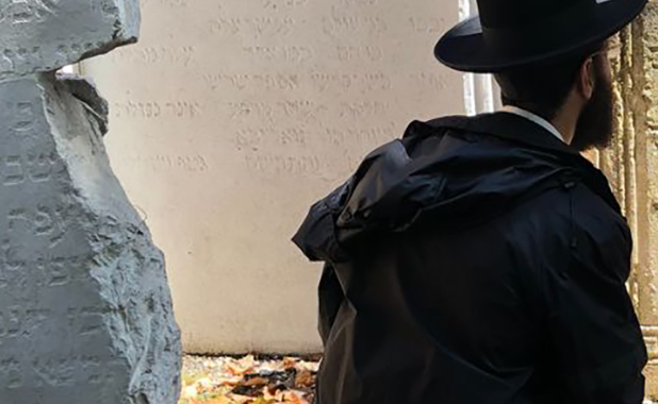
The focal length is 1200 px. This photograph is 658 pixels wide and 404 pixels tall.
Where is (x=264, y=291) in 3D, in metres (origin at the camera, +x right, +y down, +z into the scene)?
(-0.32, 0.44, 5.90)

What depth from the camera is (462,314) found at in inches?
95.2

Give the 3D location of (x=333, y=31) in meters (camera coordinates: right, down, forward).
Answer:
(0.02, -0.81, 5.67)

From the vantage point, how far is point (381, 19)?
5.62m

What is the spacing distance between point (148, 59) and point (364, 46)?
41.3 inches

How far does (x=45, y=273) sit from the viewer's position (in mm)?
2677

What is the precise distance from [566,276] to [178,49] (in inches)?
146

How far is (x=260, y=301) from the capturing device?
19.4ft

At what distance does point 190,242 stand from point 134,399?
3176 millimetres

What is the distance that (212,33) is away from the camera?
5747 millimetres

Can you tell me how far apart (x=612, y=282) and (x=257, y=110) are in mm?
3573

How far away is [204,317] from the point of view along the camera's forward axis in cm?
593

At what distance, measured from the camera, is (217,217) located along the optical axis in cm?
588

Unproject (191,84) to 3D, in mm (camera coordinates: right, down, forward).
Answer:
(-667, -569, 5796)

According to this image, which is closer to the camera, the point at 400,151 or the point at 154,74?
the point at 400,151

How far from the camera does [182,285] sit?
234 inches

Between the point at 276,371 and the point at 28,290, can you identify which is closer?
the point at 28,290

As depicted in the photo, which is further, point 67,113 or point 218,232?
point 218,232

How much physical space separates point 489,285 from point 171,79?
3.65 meters

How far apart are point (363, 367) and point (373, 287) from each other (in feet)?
0.56

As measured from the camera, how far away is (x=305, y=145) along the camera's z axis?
5.80 metres
